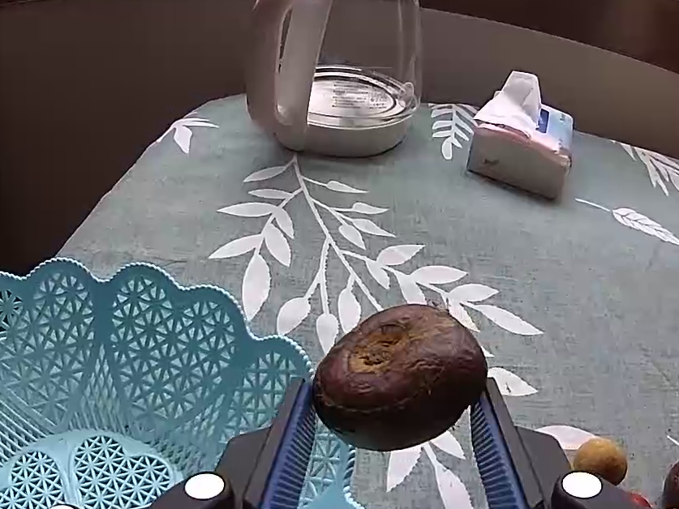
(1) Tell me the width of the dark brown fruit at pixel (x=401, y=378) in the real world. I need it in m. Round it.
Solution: It measures about 0.04 meters.
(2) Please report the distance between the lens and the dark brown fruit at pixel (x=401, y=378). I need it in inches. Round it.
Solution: The depth is 4 inches.
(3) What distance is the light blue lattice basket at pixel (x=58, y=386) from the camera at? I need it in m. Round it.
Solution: The light blue lattice basket at pixel (x=58, y=386) sits about 0.19 meters away.
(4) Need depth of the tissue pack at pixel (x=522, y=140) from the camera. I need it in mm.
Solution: Its depth is about 430 millimeters.
